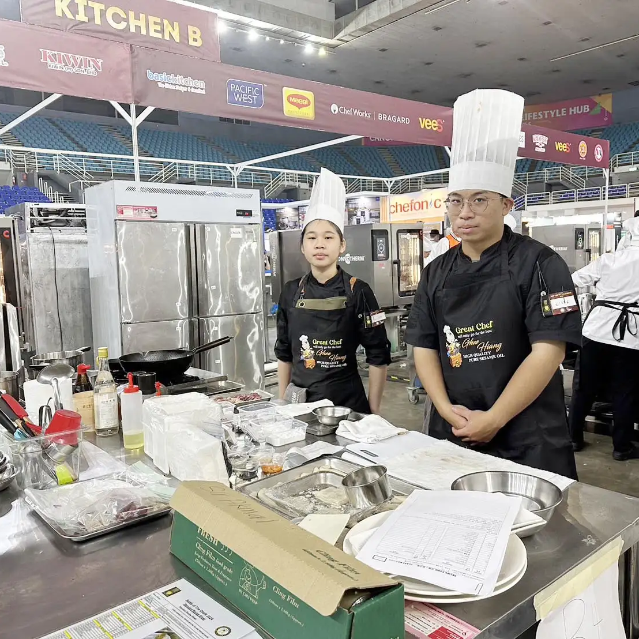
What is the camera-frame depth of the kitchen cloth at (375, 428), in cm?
193.4
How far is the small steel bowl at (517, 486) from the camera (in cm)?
140.9
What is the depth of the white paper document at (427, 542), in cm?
108.5
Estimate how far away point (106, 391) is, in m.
2.051
